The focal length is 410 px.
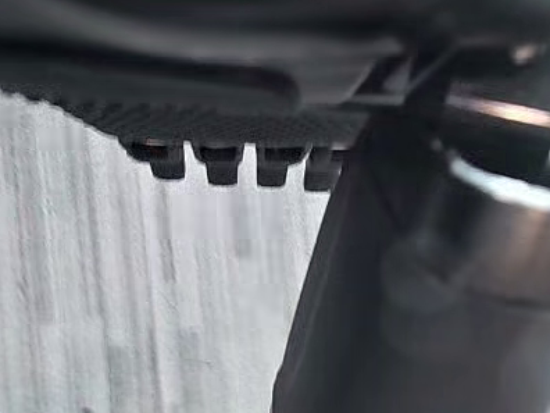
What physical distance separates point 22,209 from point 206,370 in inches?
13.44

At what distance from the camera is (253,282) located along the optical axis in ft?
2.17

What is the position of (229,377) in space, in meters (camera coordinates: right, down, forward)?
(-0.071, 0.268, 0.625)

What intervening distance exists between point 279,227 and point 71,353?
1.189 ft

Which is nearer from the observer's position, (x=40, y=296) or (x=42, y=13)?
(x=42, y=13)

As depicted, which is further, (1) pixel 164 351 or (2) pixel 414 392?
(1) pixel 164 351

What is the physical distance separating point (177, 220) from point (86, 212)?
0.13m

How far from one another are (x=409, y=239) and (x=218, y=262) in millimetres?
601

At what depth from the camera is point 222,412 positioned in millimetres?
614

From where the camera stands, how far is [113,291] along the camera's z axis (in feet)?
1.83

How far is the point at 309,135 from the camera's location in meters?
0.07

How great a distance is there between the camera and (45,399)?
50.2 cm

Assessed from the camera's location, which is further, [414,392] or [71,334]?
[71,334]

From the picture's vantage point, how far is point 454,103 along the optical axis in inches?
2.08

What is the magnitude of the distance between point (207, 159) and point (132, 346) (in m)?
0.50

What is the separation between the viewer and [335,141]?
0.07 meters

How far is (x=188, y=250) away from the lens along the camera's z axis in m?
0.62

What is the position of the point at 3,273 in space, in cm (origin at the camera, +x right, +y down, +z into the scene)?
(-33.9, 8.3, 49.8)

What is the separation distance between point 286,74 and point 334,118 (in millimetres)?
11

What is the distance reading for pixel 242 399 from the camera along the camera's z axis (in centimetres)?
63.1

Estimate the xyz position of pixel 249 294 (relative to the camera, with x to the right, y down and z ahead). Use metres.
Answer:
(-0.042, 0.142, 0.656)
